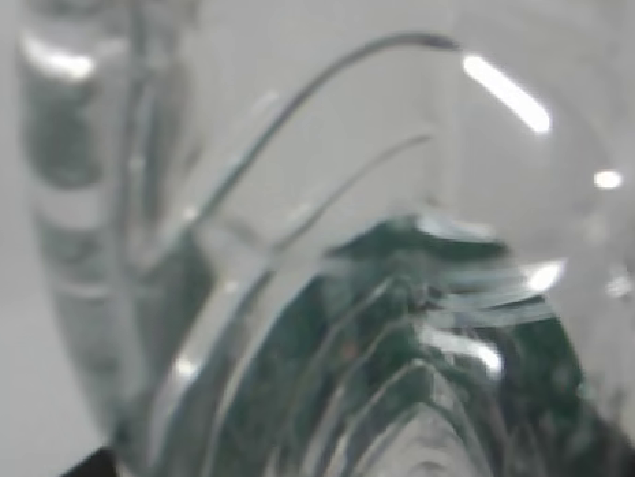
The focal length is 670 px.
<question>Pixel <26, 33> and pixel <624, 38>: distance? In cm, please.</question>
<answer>28.4</answer>
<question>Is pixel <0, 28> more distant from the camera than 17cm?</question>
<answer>yes</answer>
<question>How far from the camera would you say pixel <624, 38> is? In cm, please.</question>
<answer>33.1</answer>
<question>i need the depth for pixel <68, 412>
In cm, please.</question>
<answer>40.1</answer>
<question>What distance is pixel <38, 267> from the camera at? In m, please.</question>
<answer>0.347</answer>
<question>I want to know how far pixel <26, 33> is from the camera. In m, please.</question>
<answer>0.305</answer>
